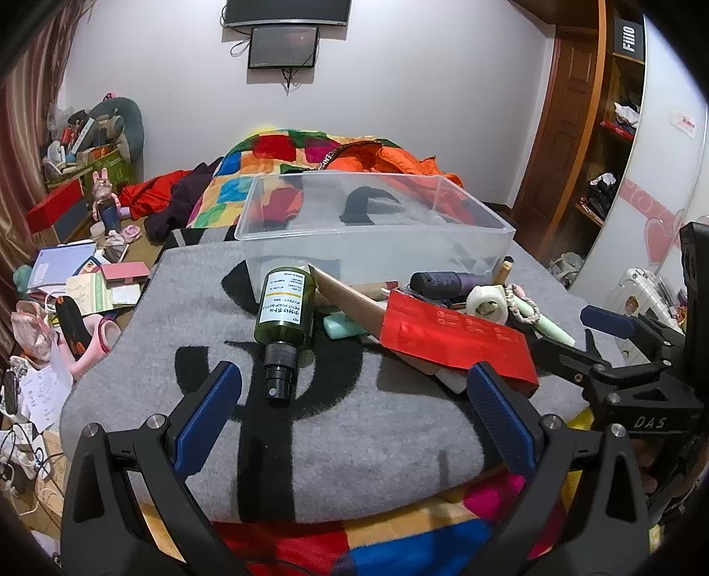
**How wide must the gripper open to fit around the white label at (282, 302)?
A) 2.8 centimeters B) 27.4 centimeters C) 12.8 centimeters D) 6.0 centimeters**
A

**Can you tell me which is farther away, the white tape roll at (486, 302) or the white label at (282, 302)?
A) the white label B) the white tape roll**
B

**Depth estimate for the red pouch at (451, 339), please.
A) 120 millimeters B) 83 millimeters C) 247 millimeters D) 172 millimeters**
D

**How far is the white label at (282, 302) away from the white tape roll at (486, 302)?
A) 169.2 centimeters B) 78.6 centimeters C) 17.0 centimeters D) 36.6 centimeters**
C

